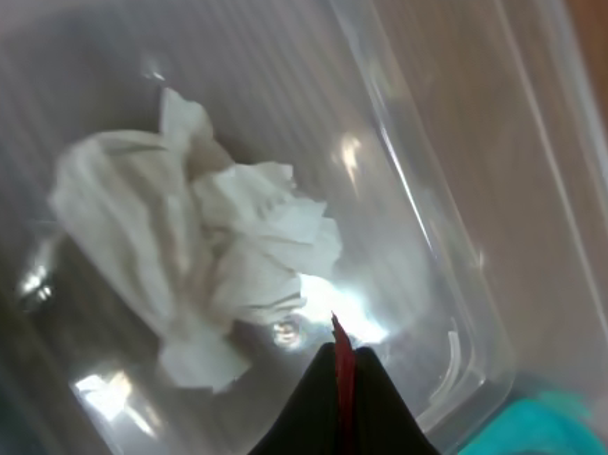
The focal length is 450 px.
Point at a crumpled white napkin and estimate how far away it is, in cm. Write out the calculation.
Position in the image: (202, 238)
Endpoints: (116, 289), (291, 169)
Apparent size = √((291 − 116)² + (289 − 169)²) = 212 px
True size ≈ 7.5 cm
Depth = focal length × true size / apparent size = 450 × 7.5 / 212 = 15.9 cm
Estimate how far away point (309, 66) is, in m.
0.203
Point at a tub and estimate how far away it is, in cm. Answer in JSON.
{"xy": [459, 163], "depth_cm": 23.5}
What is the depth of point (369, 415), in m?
0.065
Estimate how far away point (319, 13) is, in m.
0.203
